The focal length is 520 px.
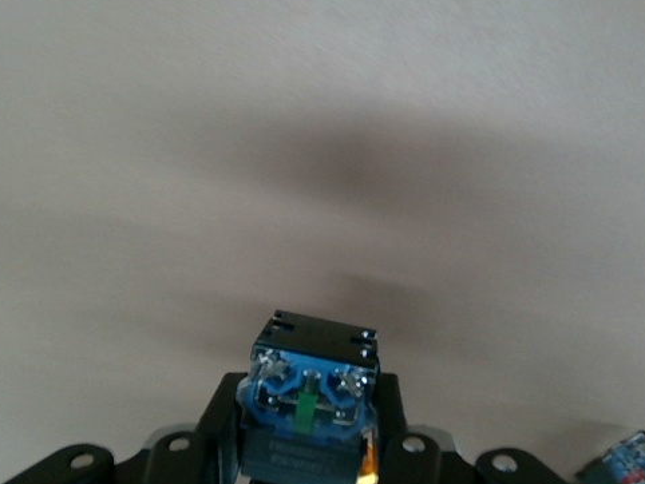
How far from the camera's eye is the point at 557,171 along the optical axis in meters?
0.212

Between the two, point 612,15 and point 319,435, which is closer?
point 319,435

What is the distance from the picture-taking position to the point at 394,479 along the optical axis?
0.106 m

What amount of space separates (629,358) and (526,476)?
161 mm

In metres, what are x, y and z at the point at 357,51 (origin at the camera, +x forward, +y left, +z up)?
(0.209, -0.015, 0.078)

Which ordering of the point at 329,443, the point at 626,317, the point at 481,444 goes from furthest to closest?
the point at 481,444
the point at 626,317
the point at 329,443

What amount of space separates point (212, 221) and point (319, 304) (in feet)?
0.204

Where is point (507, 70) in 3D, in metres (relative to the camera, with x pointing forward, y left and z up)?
(0.203, -0.075, 0.070)

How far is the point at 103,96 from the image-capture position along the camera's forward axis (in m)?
0.228

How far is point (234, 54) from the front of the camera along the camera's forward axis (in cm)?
21.6

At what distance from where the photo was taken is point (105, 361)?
10.52 inches

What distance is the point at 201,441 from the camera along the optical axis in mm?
123

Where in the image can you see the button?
(307, 408)

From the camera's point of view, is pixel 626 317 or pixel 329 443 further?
pixel 626 317

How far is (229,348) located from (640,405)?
19.6 centimetres

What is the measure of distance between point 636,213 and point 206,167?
0.187 meters

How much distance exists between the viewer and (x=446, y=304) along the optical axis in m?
0.235

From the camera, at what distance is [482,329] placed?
237mm
